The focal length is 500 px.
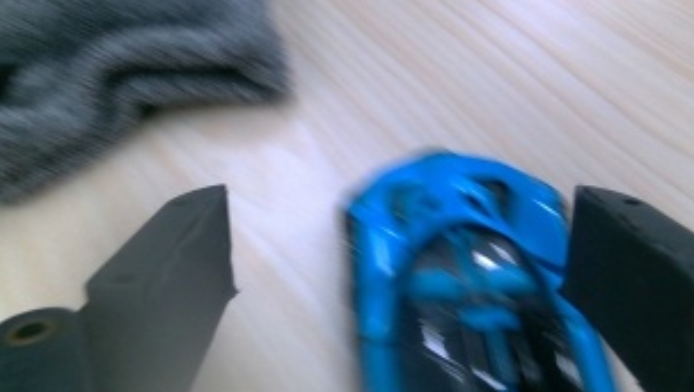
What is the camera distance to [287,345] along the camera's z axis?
6.01 inches

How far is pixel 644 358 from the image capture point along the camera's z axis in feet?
0.251

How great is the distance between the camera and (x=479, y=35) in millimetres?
214

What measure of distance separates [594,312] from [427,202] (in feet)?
0.217

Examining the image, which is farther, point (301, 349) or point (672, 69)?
point (672, 69)

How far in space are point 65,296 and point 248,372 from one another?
6.7 cm

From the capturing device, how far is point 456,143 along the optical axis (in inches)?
7.34

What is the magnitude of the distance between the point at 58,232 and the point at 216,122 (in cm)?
6.8

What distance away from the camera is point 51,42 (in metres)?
0.186

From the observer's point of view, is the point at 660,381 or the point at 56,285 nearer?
the point at 660,381

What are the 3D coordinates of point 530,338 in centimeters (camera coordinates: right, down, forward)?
(4.3, 3.3, 11.7)

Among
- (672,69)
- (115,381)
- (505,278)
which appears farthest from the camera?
(672,69)

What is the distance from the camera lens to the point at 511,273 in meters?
0.134

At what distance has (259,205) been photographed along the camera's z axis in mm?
177

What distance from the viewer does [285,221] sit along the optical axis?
0.569 ft

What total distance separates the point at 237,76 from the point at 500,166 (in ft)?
0.345

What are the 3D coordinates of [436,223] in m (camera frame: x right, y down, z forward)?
(0.026, 0.008, 0.144)

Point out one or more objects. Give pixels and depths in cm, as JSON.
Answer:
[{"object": "blue toy car", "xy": [479, 299], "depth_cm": 12.5}]
